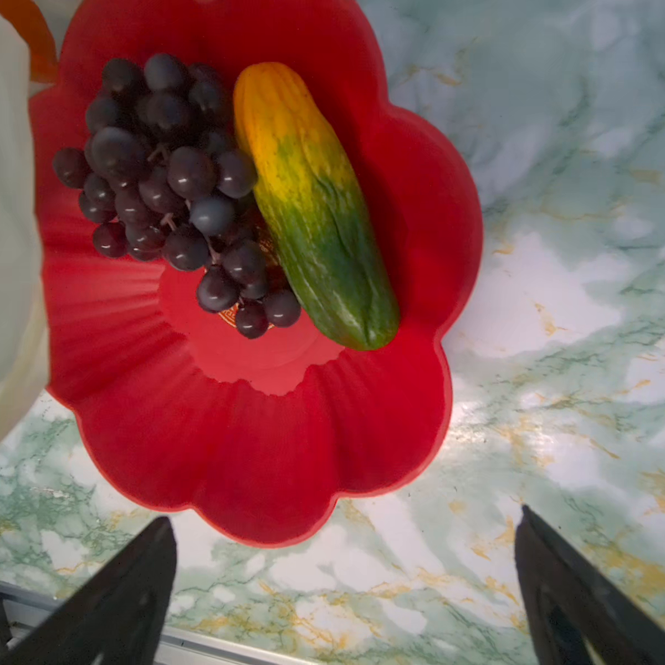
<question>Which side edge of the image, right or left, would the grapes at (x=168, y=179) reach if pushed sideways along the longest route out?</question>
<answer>right</answer>
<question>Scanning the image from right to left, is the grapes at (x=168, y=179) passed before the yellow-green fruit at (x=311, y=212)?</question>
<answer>no</answer>
